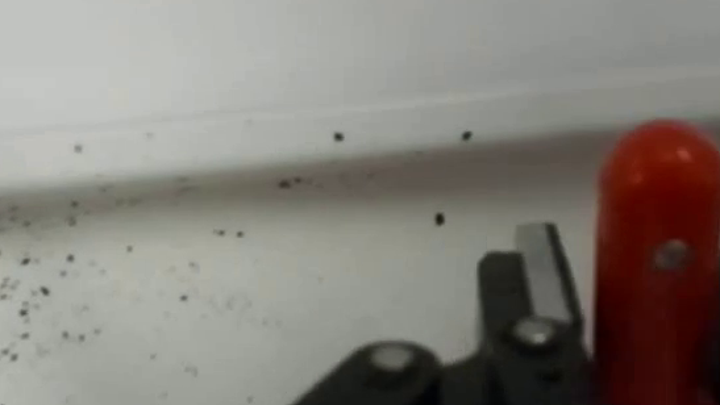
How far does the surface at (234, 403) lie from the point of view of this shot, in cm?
The distance from the camera to the surface at (234, 403) is 22.0 centimeters.
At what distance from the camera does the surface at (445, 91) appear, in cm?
Seen from the camera, the surface at (445, 91) lies at a depth of 21.7 centimeters.
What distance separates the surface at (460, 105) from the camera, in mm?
The surface at (460, 105) is at a depth of 188 millimeters.
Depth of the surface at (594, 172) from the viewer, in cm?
The surface at (594, 172) has a depth from the camera of 21.1 centimeters.
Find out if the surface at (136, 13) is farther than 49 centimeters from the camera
no
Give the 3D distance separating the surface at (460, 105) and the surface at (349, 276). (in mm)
A string stretched from the surface at (460, 105) to the surface at (349, 276) would measure 50 millimeters.
